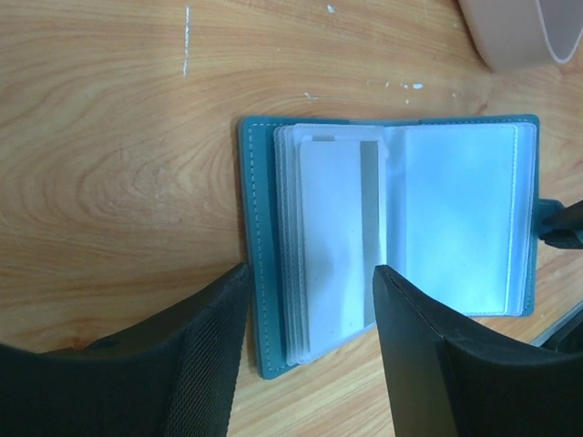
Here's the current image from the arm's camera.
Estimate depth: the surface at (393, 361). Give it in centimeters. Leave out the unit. 10.6
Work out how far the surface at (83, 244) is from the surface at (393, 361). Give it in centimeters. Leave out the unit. 9.5
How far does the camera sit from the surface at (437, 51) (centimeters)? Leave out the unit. 22.1
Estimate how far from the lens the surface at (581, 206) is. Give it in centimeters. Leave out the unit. 17.3
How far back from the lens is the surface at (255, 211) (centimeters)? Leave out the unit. 14.7
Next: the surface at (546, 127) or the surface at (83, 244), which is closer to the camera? surface at (83, 244)
